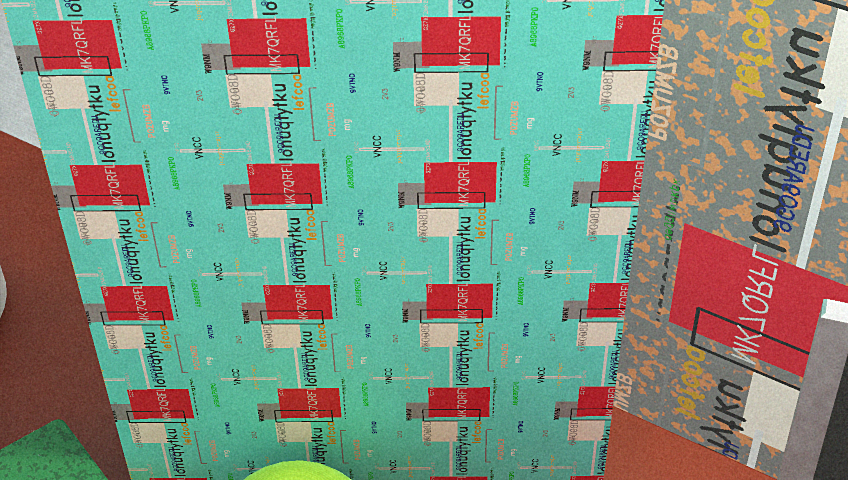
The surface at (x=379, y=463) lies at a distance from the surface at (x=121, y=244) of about 145 millimetres.
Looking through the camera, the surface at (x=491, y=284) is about 479 millimetres away.
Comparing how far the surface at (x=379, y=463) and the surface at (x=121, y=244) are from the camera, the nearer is the surface at (x=121, y=244).
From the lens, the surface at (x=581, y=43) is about 408 millimetres away.
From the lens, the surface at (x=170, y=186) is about 448 millimetres away.
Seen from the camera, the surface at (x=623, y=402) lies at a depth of 850 millimetres.
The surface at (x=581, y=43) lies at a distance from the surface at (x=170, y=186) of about 137 millimetres.
